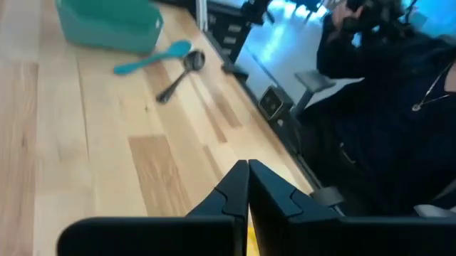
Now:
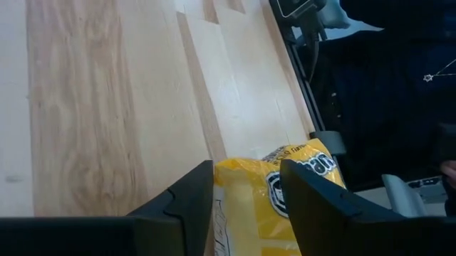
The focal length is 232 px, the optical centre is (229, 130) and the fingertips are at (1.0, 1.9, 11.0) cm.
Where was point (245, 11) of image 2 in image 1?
[242, 124]
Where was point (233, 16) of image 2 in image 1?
[235, 132]
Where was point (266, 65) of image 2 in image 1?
[265, 155]
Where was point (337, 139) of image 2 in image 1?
[334, 192]
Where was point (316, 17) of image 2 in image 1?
[290, 113]
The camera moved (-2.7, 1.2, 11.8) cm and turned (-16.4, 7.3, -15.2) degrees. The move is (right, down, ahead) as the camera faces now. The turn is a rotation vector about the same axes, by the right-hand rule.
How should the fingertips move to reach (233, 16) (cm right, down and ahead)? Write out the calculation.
Match in image 1: (235, 132)
Lens distortion: small
Corrected for the turn = (235, 132) rotated by (16.4, -7.3, 15.2) degrees = (213, 62)
Parallax in y = 62 - 16 = 46 px
Pixels from centre = 62 - 130 = -68 px
Depth = (focal length * move down - pixels from centre * move ahead) / parallax = (232 * 1.2 - (-68) * 11.8) / 46 = (278.4 - (-802.4)) / 46 = 1080.8 / 46 = 23.5 cm
Right of the camera = (x - centre x) * depth / focal length = (233 - 229) * 23.5 / 232 = 0.4 cm
Down from the camera = (y - centre y) * depth / focal length = (16 - 130) * 23.5 / 232 = -11.5 cm
From the fingertips = (right, down, depth) - fingertips = (0.4, -11.5, 23.5) - (1.0, 1.9, 11.0) = (-0.6, -13.4, 12.5) cm
Between the fingers? no
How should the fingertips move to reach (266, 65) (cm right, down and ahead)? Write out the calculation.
Match in image 1: (265, 155)
Lens distortion: small
Corrected for the turn = (265, 155) rotated by (16.4, -7.3, 15.2) degrees = (236, 94)
Parallax in x = 236 - 266 = -30 px
Pixels from centre = 236 - 229 = 7 px
Depth = (focal length * move right - pixels from centre * move ahead) / parallax = (232 * (-2.7) - 7 * 11.8) / (-30) = (-626.4 - 82.6) / (-30) = -709 / (-30) = 23.6 cm
Right of the camera = (x - centre x) * depth / focal length = (266 - 229) * 23.6 / 232 = 3.8 cm
Down from the camera = (y - centre y) * depth / focal length = (65 - 130) * 23.6 / 232 = -6.6 cm
From the fingertips = (right, down, depth) - fingertips = (3.8, -6.6, 23.6) - (1.0, 1.9, 11.0) = (2.8, -8.5, 12.6) cm
Between the fingers? no
